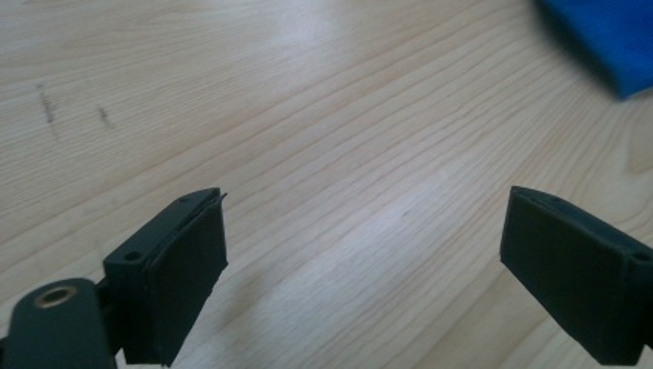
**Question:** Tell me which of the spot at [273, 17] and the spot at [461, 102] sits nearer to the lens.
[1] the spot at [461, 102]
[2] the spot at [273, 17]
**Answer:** 1

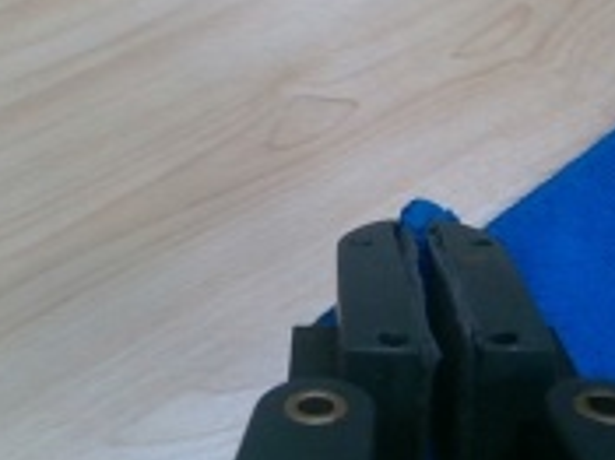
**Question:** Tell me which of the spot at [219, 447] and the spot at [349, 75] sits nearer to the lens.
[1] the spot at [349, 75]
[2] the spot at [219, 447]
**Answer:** 2

